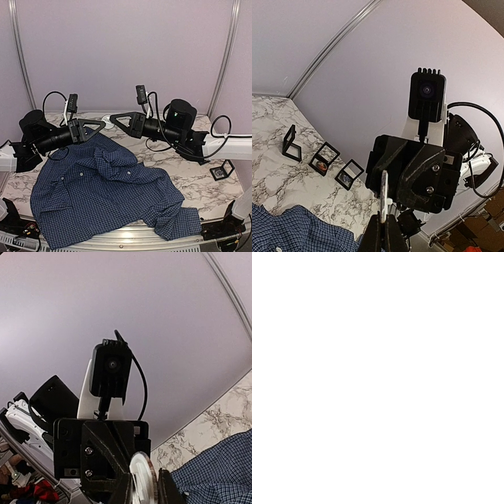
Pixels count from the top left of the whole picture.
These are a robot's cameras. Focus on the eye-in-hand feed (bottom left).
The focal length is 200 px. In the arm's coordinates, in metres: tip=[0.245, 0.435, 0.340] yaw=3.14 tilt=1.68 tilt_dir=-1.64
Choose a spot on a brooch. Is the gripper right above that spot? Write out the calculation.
Brooch: at (144, 485)
Going straight down, the gripper lands at: (144, 483)
Offset right in the picture ~ -0.001 m
Offset up in the picture ~ 0.001 m
Picture right, in the arm's axes = (cos(yaw), sin(yaw)) = (cos(3.14), sin(3.14)) = (-1.000, 0.002)
Picture up, in the arm's axes = (-sin(yaw), cos(yaw)) = (-0.002, -1.000)
Move = offset right * picture right + offset up * picture up = -0.001 * (-1.000, 0.002) + 0.001 * (-0.002, -1.000) = (0.001, -0.001) m
Goal = tip + move = (0.245, 0.435) + (0.001, -0.001) = (0.246, 0.434) m
Length of the move = sqrt(0.001**2 + (-0.001)**2) = 0.001 m
Lined up (within 0.02 m)? 0.001 < 0.02, so yes
